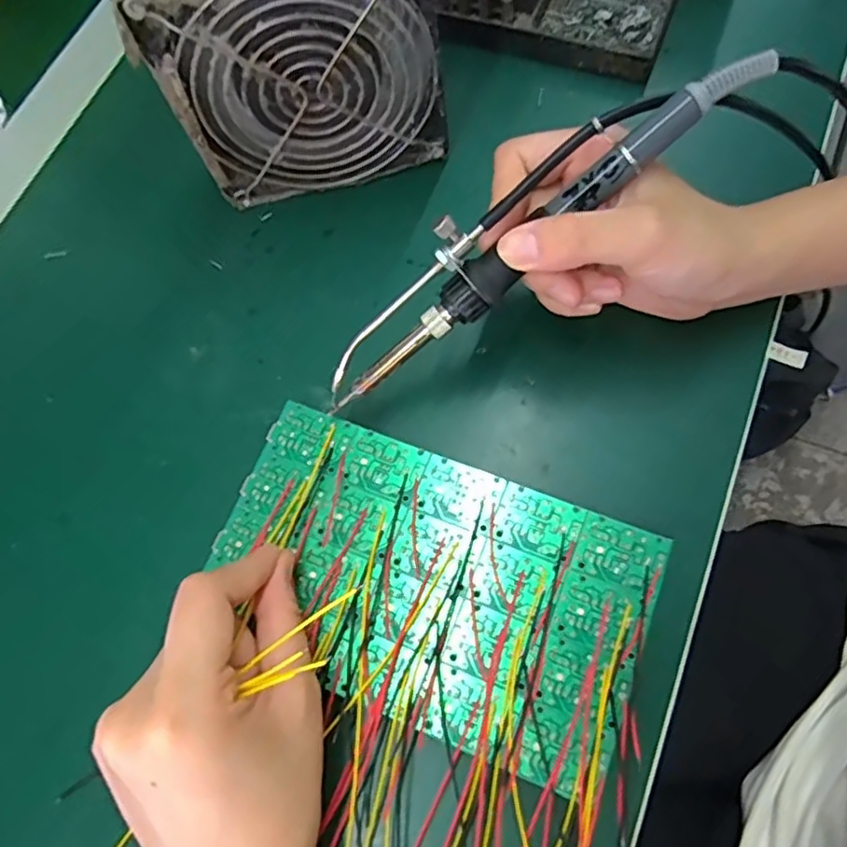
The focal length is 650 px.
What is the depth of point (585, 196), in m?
0.24
